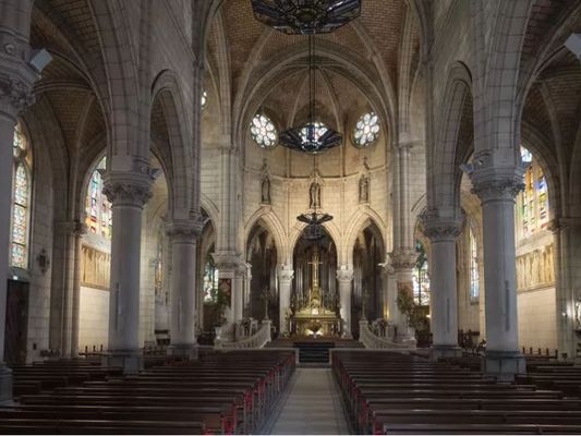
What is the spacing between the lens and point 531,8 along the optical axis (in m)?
16.3

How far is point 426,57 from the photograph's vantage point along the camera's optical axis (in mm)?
26289

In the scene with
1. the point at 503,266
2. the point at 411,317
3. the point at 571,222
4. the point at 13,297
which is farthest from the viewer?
the point at 411,317

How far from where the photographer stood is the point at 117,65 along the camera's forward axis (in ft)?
58.3

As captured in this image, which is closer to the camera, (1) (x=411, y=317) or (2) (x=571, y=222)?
(2) (x=571, y=222)

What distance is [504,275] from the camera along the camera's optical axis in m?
17.0

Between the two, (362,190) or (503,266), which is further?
(362,190)

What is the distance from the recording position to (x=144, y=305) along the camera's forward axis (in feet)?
127

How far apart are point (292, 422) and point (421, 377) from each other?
2668 mm

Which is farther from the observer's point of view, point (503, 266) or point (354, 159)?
point (354, 159)

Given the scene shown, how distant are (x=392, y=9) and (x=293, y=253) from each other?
821 inches

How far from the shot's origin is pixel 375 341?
121 ft

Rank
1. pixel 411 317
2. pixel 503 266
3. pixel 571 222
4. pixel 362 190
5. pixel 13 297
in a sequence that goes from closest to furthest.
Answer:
pixel 503 266
pixel 13 297
pixel 571 222
pixel 411 317
pixel 362 190

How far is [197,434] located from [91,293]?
2537cm

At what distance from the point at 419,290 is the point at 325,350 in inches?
561

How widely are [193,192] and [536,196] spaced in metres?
16.1

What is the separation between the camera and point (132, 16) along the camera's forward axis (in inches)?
722

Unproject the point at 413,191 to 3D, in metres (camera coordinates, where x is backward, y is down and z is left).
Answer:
(-38.48, -1.49, -6.85)

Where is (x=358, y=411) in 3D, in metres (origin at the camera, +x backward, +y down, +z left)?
(-11.73, 3.28, -1.15)

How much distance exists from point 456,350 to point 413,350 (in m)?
9.85

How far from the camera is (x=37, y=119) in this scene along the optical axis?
25.9m

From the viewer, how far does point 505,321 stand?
55.3 ft

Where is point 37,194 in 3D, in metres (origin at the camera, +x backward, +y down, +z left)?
(-25.67, -0.87, 9.44)
